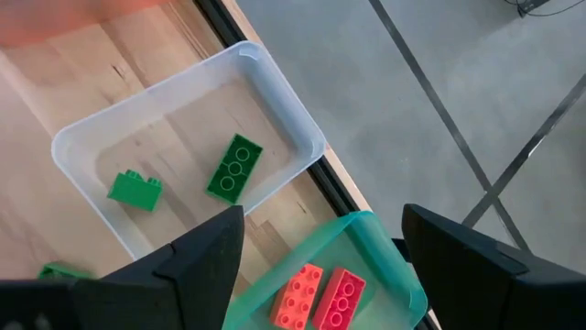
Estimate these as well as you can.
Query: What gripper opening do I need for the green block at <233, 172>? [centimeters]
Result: approx. 3.0 cm
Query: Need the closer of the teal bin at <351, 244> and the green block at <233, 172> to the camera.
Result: the green block
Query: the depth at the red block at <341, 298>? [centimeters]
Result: approx. 30.9 cm
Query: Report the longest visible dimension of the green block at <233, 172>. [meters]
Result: approx. 0.064 m
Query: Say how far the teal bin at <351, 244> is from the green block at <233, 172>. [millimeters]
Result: approx. 163 mm
